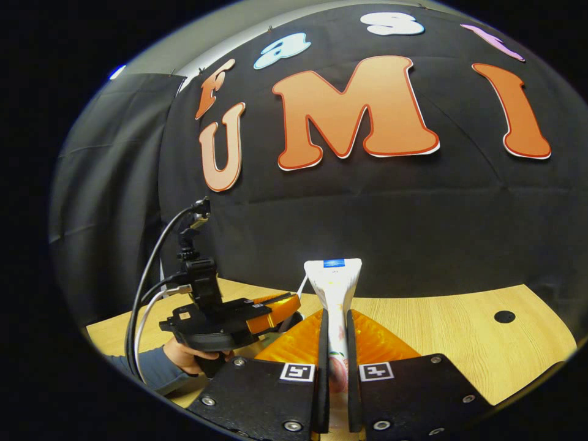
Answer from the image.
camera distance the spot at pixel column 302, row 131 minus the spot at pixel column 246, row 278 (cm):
-25
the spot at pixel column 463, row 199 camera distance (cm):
27
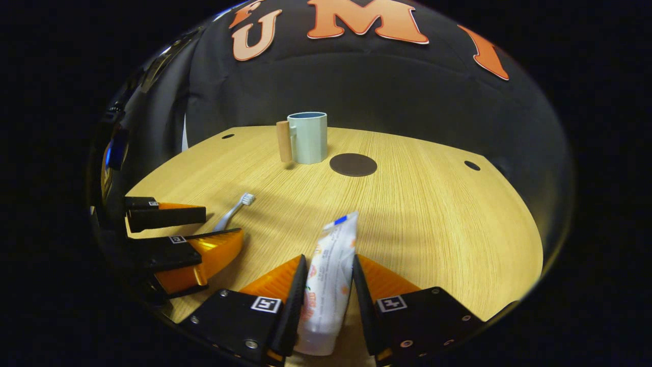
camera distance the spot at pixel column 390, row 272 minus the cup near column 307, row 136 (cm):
-18
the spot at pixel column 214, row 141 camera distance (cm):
49
